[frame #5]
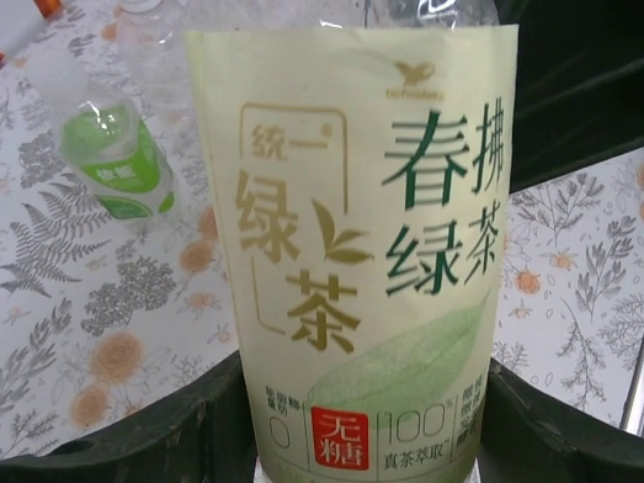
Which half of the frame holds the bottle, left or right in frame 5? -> left
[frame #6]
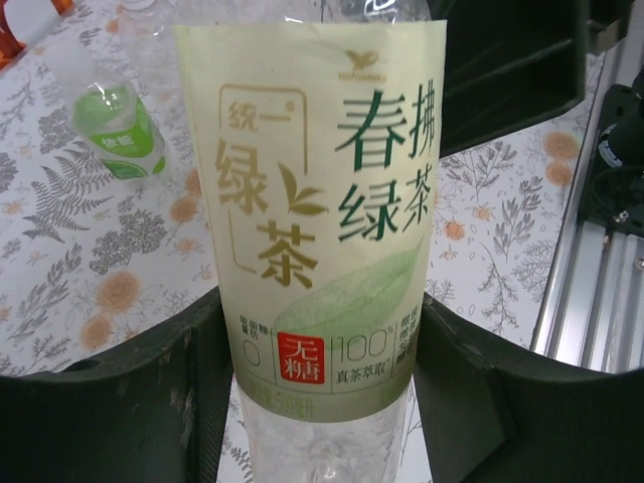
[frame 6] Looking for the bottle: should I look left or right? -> left
